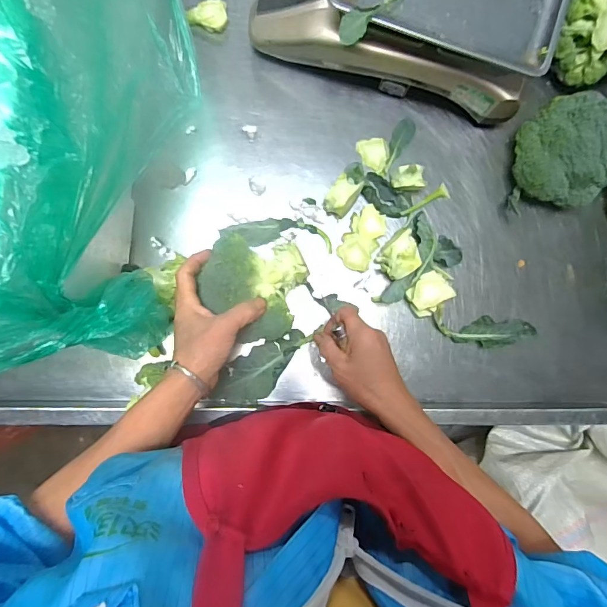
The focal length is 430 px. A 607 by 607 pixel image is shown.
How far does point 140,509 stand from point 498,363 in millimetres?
496

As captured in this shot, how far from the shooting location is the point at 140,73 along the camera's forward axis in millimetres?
414

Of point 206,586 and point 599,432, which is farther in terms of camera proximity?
point 599,432

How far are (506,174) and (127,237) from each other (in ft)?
1.62

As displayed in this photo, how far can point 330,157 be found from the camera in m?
0.56

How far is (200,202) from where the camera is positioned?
0.55 meters

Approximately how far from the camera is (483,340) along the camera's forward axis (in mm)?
561

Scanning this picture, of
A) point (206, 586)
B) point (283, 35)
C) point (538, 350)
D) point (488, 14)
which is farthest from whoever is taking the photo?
point (538, 350)

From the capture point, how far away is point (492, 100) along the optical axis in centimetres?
51.2

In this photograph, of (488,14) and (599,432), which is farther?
(599,432)

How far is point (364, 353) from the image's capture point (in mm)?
424

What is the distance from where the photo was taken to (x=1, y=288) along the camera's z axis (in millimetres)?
280

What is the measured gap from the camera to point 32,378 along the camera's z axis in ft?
1.76

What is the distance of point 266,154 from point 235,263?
19.7cm

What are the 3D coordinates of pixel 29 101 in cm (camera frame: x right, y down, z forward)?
(-17.8, -13.0, 28.5)

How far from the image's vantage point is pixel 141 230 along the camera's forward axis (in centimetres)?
54.2

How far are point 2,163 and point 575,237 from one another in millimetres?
643

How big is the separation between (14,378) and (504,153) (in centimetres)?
69.6

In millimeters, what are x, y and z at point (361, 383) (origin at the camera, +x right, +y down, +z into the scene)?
(57, 79, 412)

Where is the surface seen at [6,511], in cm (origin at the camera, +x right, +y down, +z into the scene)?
(-20.5, 14.4, 28.8)

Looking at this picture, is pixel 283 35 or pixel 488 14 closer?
pixel 488 14

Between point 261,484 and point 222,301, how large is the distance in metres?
0.23

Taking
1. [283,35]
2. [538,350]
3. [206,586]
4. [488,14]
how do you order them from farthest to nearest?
1. [538,350]
2. [283,35]
3. [488,14]
4. [206,586]
